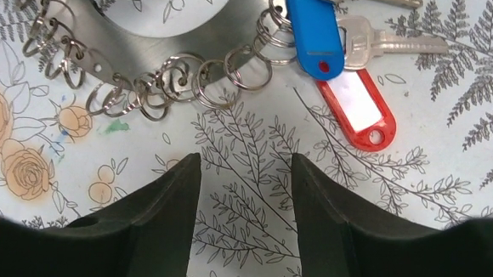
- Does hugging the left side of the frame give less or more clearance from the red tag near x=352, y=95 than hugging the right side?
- More
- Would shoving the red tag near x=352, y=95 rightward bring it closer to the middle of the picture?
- No
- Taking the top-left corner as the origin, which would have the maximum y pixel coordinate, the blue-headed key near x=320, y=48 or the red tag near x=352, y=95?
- The red tag
